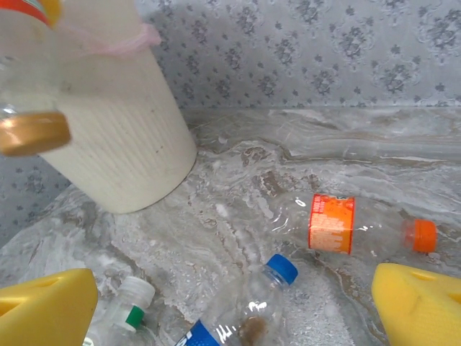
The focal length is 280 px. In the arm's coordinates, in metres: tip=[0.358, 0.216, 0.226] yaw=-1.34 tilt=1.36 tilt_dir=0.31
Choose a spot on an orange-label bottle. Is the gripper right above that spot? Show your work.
Orange-label bottle: pixel (333, 223)
Going straight down, the gripper lands: below the image
Error right in the image ≈ 0.048 m
Error up in the image ≈ 0.133 m
Image right, in the arm's axes = (cos(yaw), sin(yaw)) = (cos(-1.34), sin(-1.34)) = (0.229, -0.973)
Image up, in the arm's axes = (-sin(yaw), cos(yaw)) = (0.973, 0.229)
Move = error right × image right + error up × image up = 0.048 × (0.229, -0.973) + 0.133 × (0.973, 0.229) = (0.140, -0.016) m
Goal = tip + move = (0.358, 0.216) + (0.140, -0.016) = (0.498, 0.200) m
Length of the move = √(0.140² + (-0.016)²) = 0.141 m
Lined up (within 0.02 m)? 0.141 ≥ 0.02, so no
